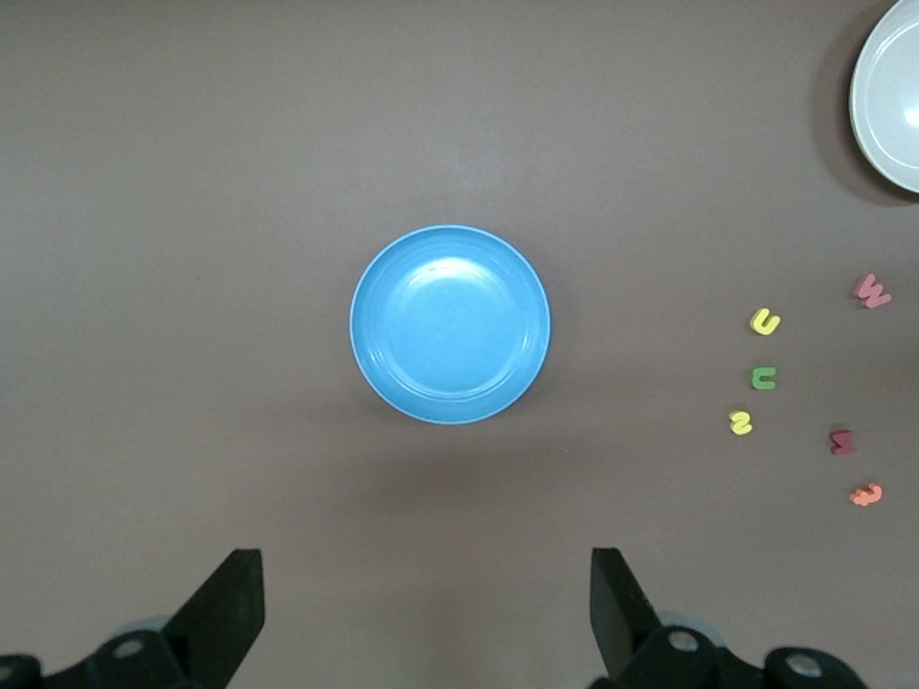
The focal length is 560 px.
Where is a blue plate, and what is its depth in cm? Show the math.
Pixel: (448, 325)
Opposite edges: (349, 325), (550, 325)
Span in pixels = 550 - 349 = 201 px
Real span ≈ 19.9 cm
Depth = focal length · real span / span in pixels = 560 · 19.9 / 201 = 55.4 cm
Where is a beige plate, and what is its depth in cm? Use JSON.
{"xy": [890, 101], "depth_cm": 53.2}
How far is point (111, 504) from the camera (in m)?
0.60
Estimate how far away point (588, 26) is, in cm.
52.9
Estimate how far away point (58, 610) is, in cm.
62.0
